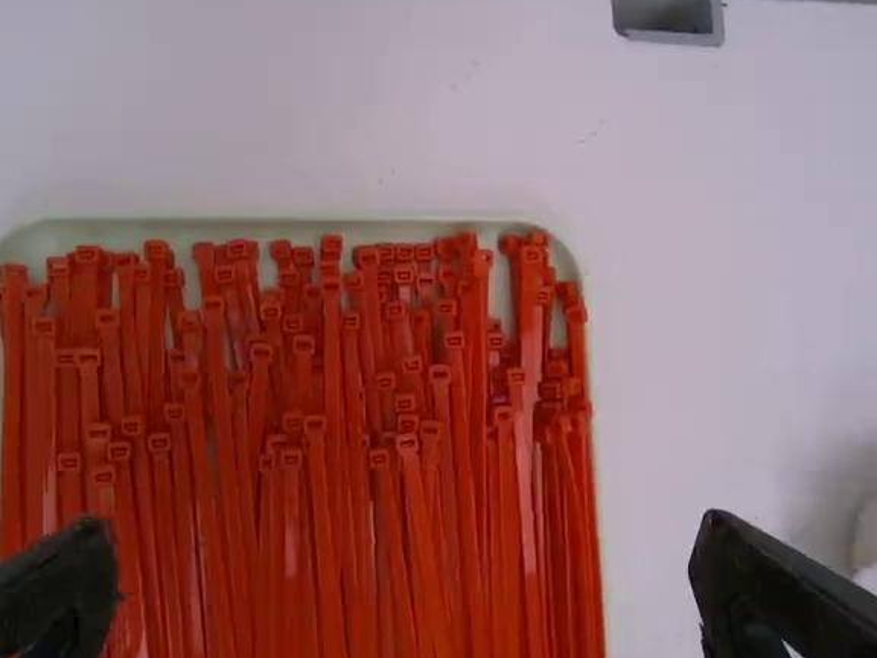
Operator: Which side would I find the pale green tray seen at (270, 226) on relative to my fingers, left or right?
Robot: left
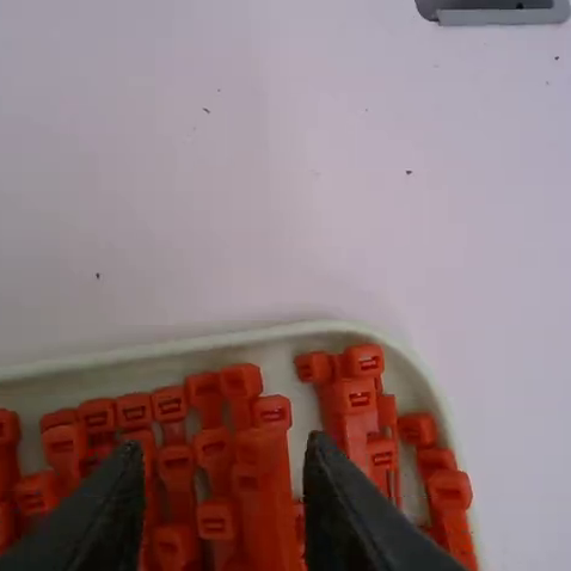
Operator: Which side would I find the tray seen at (129, 356) on relative to my fingers, left or right?
Robot: left
